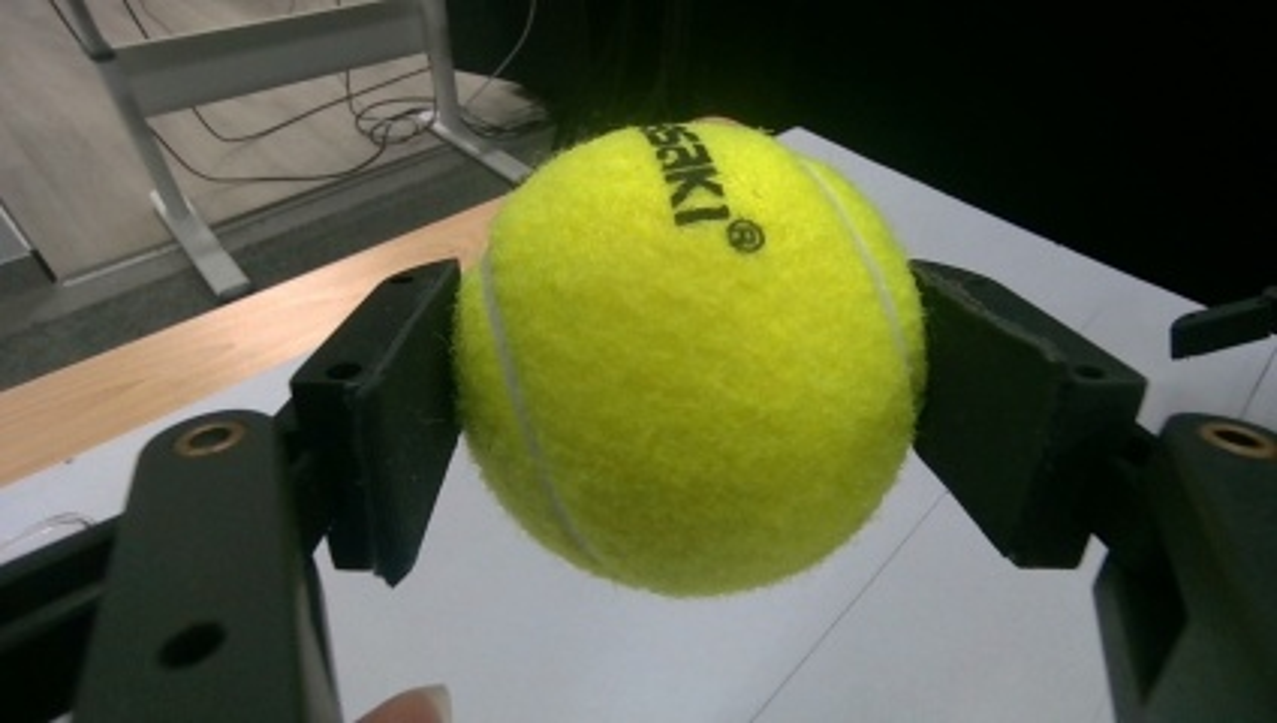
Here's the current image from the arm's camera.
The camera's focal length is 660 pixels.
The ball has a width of sixty-eight millimetres.
